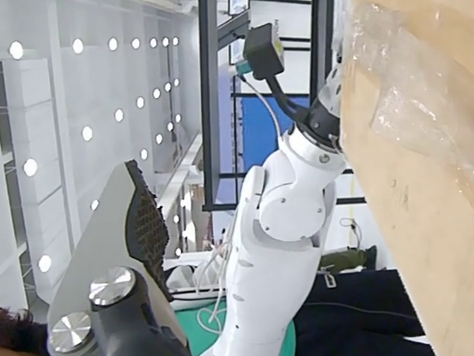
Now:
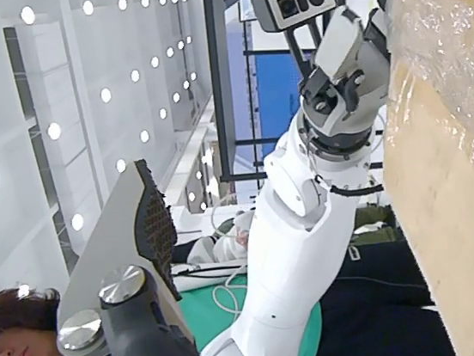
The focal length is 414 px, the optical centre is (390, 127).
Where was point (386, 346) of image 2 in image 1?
out of view
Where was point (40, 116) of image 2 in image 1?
[18, 151]
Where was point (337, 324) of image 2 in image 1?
[310, 347]
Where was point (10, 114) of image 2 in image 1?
out of view
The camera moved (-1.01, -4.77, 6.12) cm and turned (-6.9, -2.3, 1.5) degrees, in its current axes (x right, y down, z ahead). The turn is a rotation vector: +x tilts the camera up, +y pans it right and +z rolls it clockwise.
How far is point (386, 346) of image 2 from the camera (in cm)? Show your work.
Match in image 1: out of view, so can't triangulate
Estimated depth ≈ 86.0 cm
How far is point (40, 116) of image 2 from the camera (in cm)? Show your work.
Match in image 1: (18, 151)
Lens distortion: too large to triangulate
Estimated depth ≈ 439.0 cm
